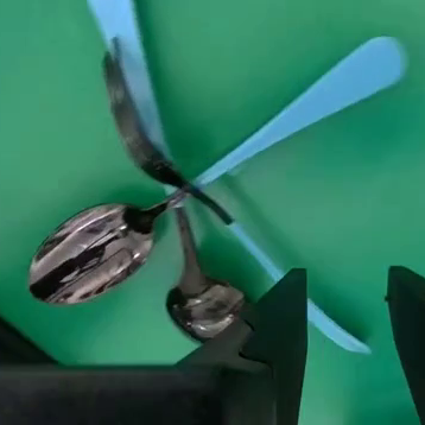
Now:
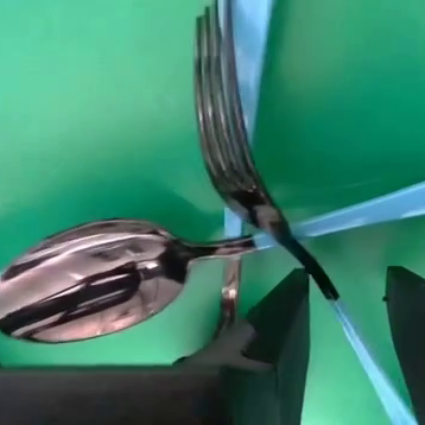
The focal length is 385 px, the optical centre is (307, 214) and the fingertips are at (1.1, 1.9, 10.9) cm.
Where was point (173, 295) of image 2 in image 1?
[149, 244]
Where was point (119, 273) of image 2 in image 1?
[108, 236]
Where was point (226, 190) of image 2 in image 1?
[139, 164]
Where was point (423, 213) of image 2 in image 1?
[279, 140]
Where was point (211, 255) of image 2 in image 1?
[165, 210]
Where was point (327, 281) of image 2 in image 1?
[225, 213]
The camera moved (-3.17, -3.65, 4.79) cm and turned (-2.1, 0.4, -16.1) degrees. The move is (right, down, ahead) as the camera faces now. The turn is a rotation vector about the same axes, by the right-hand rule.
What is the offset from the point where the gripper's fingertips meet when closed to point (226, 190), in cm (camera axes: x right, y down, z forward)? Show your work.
Match in image 1: (139, 164)
Lens distortion: small
With the camera's turn undone = (139, 164) rotated by (2.1, -0.4, 16.1) degrees = (157, 104)
Parallax in y = 104 - 190 = -86 px
Pixels from centre = 104 - 214 = -110 px
Depth = (focal length · move down - pixels from centre · move ahead) / parallax = (385 · (-3.65) - (-110) · 4.79) / (-86) = (-1405.25 - (-526.9)) / (-86) = -878.35 / (-86) = 10.2 cm
Right of the camera = (x - centre x) · depth / focal length = (226 - 307) · 10.2 / 385 = -2.1 cm
Down from the camera = (y - centre y) · depth / focal length = (190 - 214) · 10.2 / 385 = -0.6 cm
From the fingertips = (right, down, depth) - fingertips = (-2.1, -0.6, 10.2) - (1.1, 1.9, 10.9) = (-3.2, -2.5, -0.7) cm
Is that point where the fingertips would close? no
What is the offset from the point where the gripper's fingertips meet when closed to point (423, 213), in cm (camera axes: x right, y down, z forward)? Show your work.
Match in image 1: (279, 140)
Lens distortion: small
With the camera's turn undone = (279, 140) rotated by (2.1, -0.4, 16.1) degrees = (300, 120)
Parallax in x = 300 - 423 = -123 px
Pixels from centre = 300 - 307 = -7 px
Depth = (focal length · move right - pixels from centre · move ahead) / parallax = (385 · (-3.17) - (-7) · 4.79) / (-123) = (-1220.45 - (-33.53)) / (-123) = -1186.92 / (-123) = 9.6 cm
Right of the camera = (x - centre x) · depth / focal length = (423 - 307) · 9.6 / 385 = 2.9 cm
Down from the camera = (y - centre y) · depth / focal length = (213 - 214) · 9.6 / 385 = 0.0 cm
From the fingertips = (right, down, depth) - fingertips = (2.9, 0.0, 9.6) - (1.1, 1.9, 10.9) = (1.8, -1.9, -1.3) cm
Is that point where the fingertips would close? no
